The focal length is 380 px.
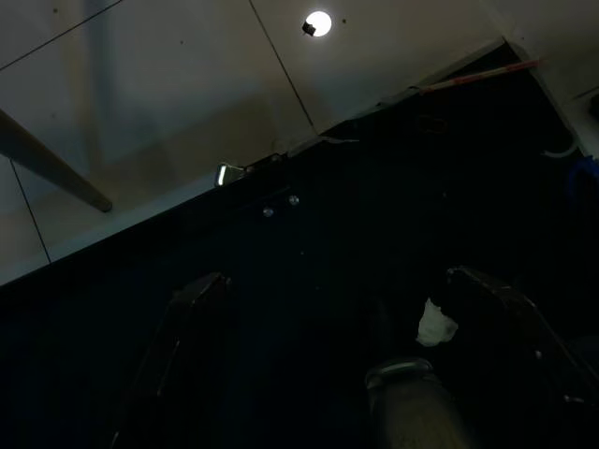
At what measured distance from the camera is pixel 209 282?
0.100m

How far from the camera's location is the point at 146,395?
71mm

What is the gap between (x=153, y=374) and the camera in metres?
0.074

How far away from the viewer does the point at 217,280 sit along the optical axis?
106 millimetres
